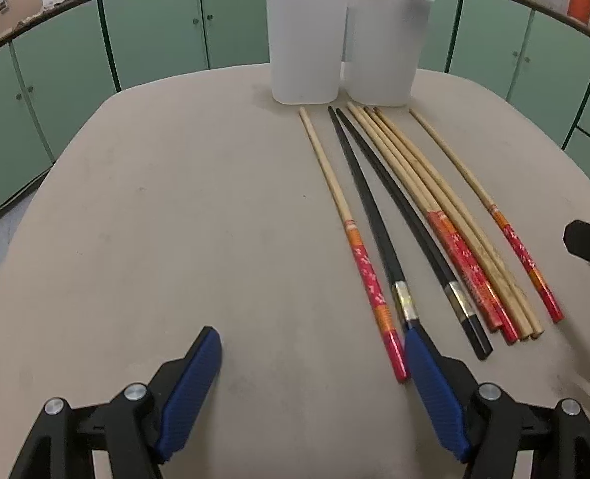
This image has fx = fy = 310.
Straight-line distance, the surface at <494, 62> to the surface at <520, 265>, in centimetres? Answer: Best guess: 153.9 cm.
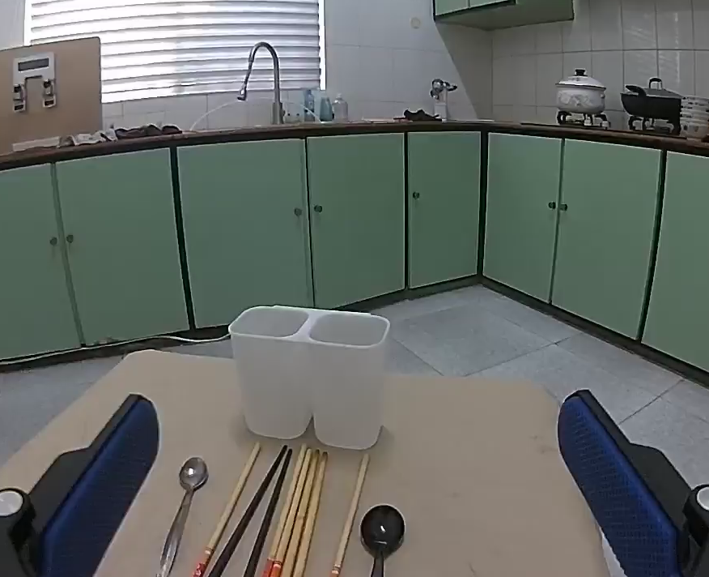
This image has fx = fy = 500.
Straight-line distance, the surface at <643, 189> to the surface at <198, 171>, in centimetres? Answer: Best guess: 154.3 cm.
